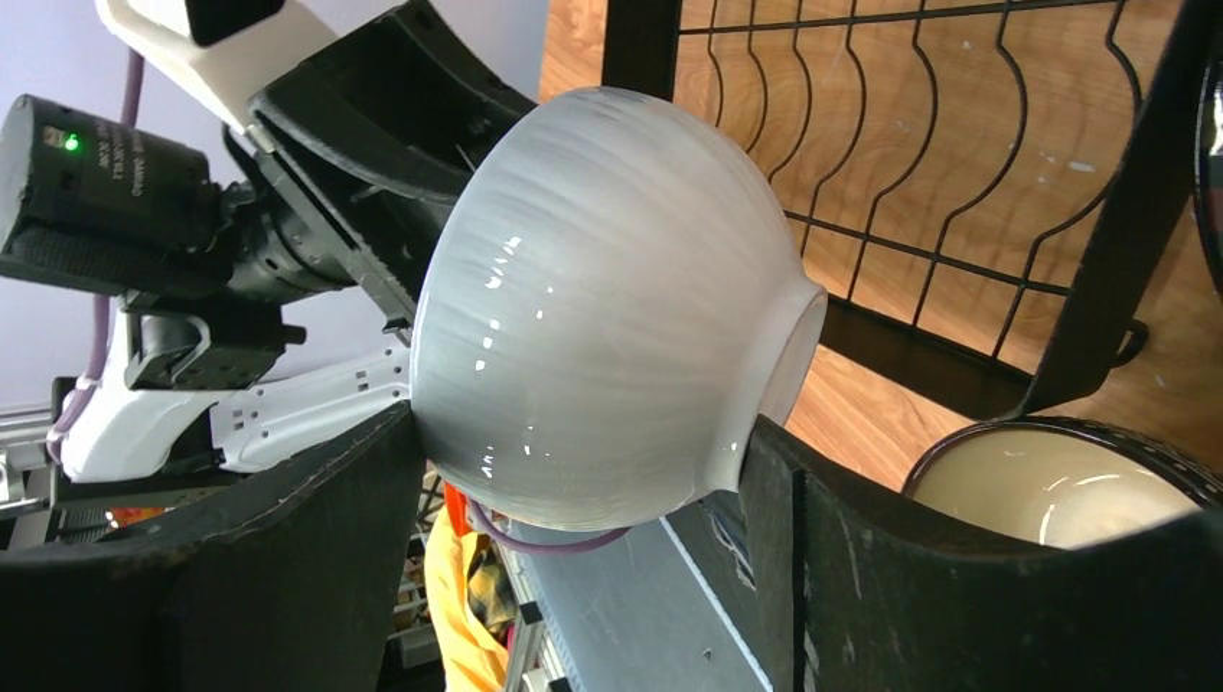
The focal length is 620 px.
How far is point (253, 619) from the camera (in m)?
0.07
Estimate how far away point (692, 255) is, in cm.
12.2
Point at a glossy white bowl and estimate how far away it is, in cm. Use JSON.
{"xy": [622, 313], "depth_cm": 11.8}
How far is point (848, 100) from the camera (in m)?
0.31
